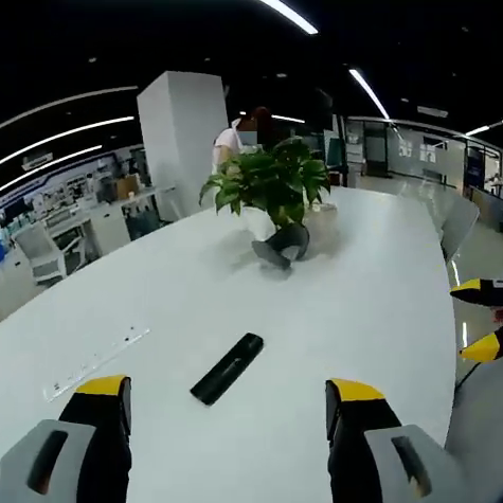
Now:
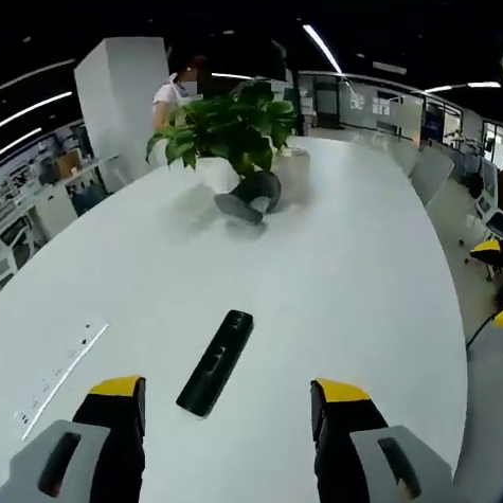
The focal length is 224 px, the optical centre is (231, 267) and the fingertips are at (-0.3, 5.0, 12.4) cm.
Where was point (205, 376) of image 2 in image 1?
[218, 375]
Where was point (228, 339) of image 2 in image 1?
[241, 353]
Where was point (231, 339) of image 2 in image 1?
[243, 353]
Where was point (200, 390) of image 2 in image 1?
[212, 384]
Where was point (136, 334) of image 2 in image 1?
[170, 340]
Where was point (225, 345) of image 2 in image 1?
[237, 357]
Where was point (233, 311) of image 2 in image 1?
[249, 334]
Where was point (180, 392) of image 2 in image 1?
[195, 383]
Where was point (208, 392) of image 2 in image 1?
[218, 386]
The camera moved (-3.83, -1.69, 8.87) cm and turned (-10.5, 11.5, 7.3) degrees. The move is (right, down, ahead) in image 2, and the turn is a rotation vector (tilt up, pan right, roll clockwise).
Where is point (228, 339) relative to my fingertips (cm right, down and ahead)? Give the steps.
Match in image 1: (241, 353)
Lens distortion: too large to triangulate
Depth by eye ≈ 27.8 cm
Right of the camera ≈ -0.4 cm
Down from the camera ≈ 9.2 cm
From the fingertips = (right, down, depth) - fingertips = (-0.4, 9.2, 27.8) - (-0.3, 5.0, 12.4) = (-0.1, 4.2, 15.4) cm
Would closing now pinch that exact spot? no
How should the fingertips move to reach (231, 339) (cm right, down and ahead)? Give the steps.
Match in image 1: (243, 353)
Lens distortion: too large to triangulate
Depth by eye ≈ 27.8 cm
Right of the camera ≈ 0.0 cm
Down from the camera ≈ 9.2 cm
From the fingertips = (right, down, depth) - fingertips = (0.0, 9.2, 27.8) - (-0.3, 5.0, 12.4) = (0.3, 4.2, 15.4) cm
Would closing now pinch that exact spot? no
